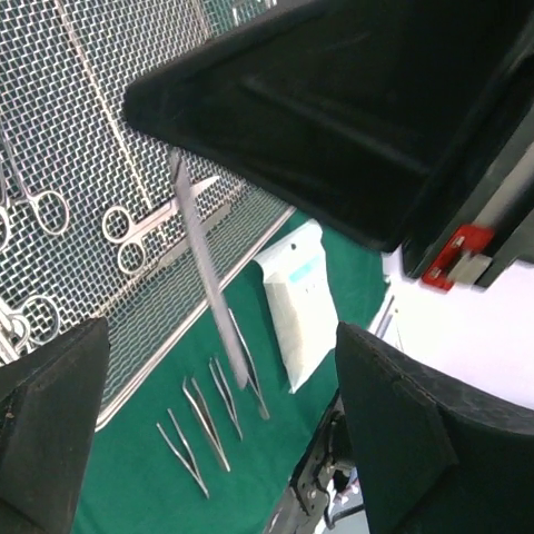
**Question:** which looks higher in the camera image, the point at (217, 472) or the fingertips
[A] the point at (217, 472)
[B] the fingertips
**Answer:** B

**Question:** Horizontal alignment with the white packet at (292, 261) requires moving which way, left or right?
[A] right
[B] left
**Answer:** A

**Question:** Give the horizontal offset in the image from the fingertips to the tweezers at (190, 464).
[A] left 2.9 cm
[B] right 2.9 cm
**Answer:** A

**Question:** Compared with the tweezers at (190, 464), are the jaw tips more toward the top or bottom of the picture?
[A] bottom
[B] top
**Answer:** B

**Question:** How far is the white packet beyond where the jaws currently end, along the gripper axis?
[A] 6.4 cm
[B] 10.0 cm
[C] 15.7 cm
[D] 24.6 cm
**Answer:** D

